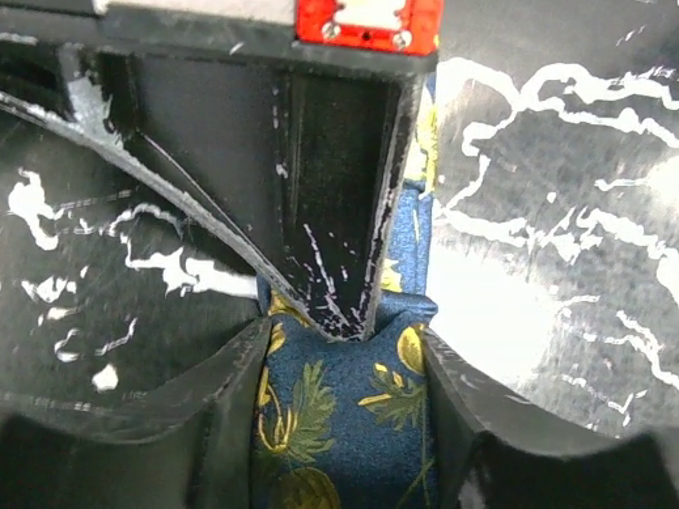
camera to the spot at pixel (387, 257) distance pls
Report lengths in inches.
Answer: Close to 5.9 inches.
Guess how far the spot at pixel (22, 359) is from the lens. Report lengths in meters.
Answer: It's about 0.143 meters away.
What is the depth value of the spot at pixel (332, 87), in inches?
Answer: Roughly 3.8 inches from the viewpoint.
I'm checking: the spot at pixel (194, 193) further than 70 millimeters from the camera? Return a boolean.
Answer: true
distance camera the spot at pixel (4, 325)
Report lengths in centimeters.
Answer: That's 14.4 centimeters.
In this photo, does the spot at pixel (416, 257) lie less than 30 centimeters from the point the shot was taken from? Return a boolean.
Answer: true
